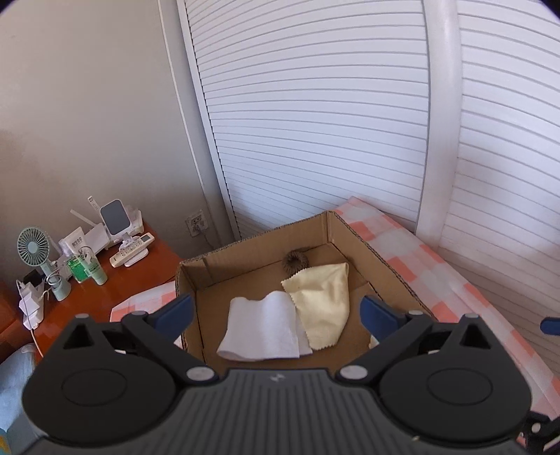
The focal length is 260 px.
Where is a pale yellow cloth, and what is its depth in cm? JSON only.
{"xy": [324, 305], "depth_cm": 31.9}
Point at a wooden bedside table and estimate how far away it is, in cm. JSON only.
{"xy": [105, 298], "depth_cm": 49.9}
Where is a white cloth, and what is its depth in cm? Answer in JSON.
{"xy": [263, 329], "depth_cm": 30.1}
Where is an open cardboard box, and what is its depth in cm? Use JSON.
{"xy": [361, 242], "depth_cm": 33.8}
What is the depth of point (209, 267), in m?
0.380
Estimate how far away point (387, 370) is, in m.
0.061
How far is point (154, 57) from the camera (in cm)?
63.9
